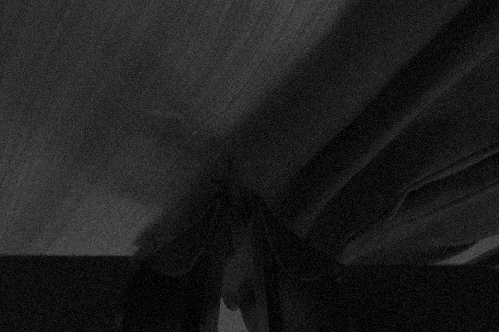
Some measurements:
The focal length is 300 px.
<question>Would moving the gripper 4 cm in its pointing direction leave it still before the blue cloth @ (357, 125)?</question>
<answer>no</answer>
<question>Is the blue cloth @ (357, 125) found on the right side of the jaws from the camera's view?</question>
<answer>yes</answer>
